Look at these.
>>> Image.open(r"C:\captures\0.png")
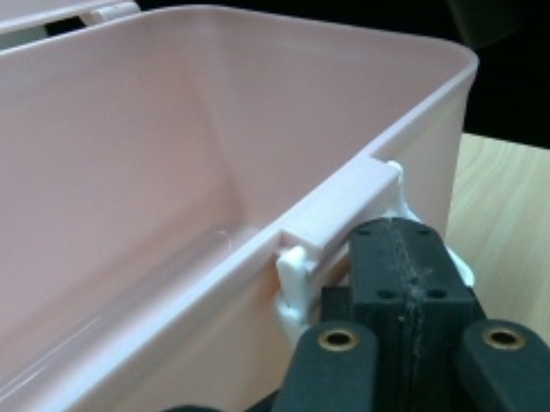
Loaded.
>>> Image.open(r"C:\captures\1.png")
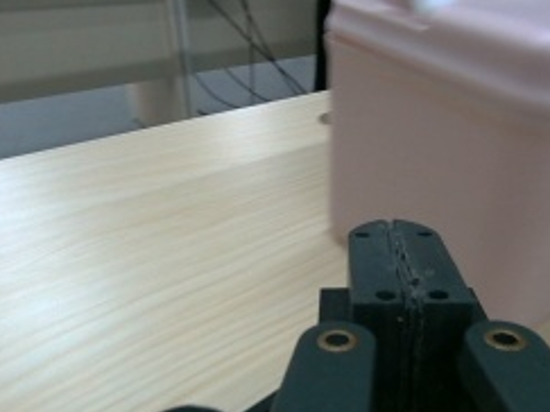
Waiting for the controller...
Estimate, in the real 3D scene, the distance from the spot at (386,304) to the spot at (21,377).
22 centimetres

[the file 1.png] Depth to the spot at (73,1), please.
143 centimetres

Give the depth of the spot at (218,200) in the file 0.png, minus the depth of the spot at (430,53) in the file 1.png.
10 centimetres

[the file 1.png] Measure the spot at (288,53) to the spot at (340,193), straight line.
158 centimetres

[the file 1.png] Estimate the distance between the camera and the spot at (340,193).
30 centimetres

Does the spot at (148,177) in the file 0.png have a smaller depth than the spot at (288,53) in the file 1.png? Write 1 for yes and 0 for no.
1

